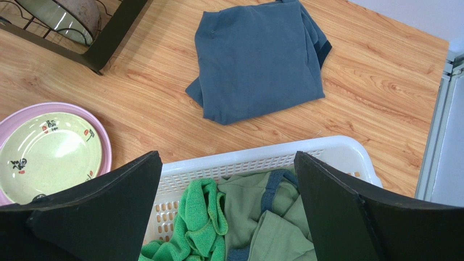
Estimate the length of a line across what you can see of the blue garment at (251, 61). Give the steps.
Actual size ≈ 25.3 cm
Endpoints: (199, 71), (331, 47)
Apparent size = √((331 - 199)² + (71 - 47)²) = 134 px
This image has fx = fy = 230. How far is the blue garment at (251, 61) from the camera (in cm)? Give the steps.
Distance = focal length · actual size / apparent size = 230 · 25.3 / 134 = 43.4 cm
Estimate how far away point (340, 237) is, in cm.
8.9
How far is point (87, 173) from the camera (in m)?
0.363
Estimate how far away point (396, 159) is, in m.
0.413
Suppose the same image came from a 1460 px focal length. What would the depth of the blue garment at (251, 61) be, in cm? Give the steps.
Distance = focal length · actual size / apparent size = 1460 · 25.3 / 134 = 275.7 cm
